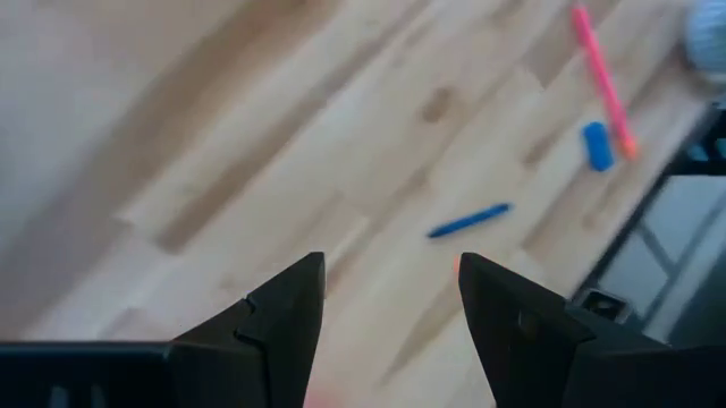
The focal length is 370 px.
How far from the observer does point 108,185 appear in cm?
23.1

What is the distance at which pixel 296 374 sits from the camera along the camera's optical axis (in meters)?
0.076

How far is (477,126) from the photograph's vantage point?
32.8cm

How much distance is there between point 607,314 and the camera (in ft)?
1.151

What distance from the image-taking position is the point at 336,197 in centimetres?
28.6

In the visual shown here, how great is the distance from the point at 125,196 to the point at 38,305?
82mm

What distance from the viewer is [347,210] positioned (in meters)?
0.290

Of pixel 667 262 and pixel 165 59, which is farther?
pixel 667 262

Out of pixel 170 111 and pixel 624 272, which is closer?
pixel 170 111

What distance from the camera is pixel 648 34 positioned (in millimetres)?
399

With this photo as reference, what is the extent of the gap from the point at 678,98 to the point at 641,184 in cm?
11.5

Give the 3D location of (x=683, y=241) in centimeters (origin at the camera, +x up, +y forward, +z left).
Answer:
(-4.3, 45.5, -39.8)

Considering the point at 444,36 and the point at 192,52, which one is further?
the point at 444,36

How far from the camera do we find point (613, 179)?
0.397 m

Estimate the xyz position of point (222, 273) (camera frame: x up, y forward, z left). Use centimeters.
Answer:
(-4.7, 26.0, 10.1)

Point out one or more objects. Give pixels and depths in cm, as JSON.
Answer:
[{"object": "long pink stick", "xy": [600, 78], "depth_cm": 37.6}, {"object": "dark blue pen", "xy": [470, 221], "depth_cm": 32.9}, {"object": "blue eraser", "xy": [597, 144], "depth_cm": 37.6}]

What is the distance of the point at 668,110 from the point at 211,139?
493mm

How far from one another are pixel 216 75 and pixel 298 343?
0.743 feet
